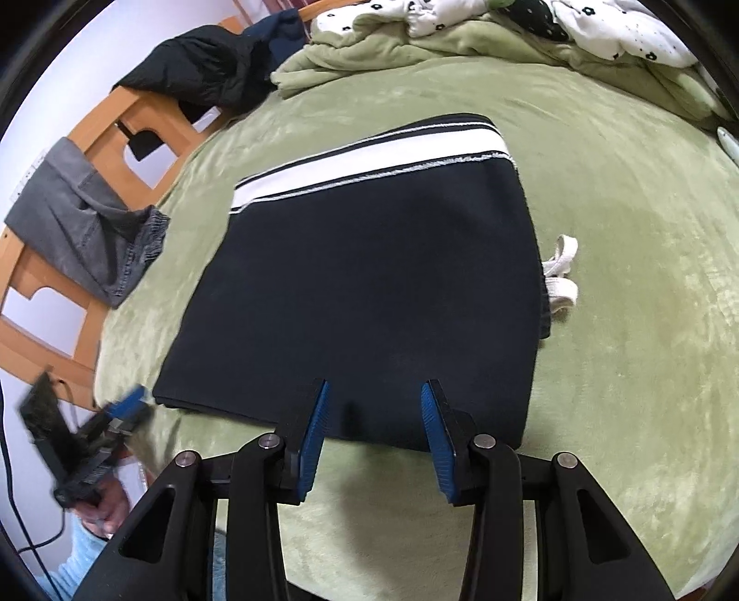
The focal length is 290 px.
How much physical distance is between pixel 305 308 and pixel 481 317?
0.381ft

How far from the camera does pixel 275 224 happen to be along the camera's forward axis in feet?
0.82

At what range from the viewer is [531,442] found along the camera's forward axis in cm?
14.6

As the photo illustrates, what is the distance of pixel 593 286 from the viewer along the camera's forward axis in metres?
0.17

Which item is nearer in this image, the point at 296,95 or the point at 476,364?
the point at 476,364

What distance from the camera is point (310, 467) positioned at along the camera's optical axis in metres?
0.08

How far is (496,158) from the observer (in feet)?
0.56

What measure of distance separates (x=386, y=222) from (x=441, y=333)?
0.296 feet

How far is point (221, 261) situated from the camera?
0.27 m

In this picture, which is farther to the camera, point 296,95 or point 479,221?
point 296,95

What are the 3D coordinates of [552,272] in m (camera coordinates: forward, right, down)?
(0.165, 0.120, -0.029)

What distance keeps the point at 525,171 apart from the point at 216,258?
34.2 cm

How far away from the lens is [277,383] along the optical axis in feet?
0.58

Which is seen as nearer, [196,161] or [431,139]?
[431,139]

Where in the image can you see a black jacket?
[203,79]

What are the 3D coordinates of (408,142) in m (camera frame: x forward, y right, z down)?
(0.209, 0.029, -0.146)

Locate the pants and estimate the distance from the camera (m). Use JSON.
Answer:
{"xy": [370, 287], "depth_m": 0.181}

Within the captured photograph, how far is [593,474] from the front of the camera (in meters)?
0.12

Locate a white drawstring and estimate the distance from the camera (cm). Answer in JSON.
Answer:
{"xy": [561, 273], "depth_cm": 16.3}

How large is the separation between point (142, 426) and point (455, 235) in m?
0.41
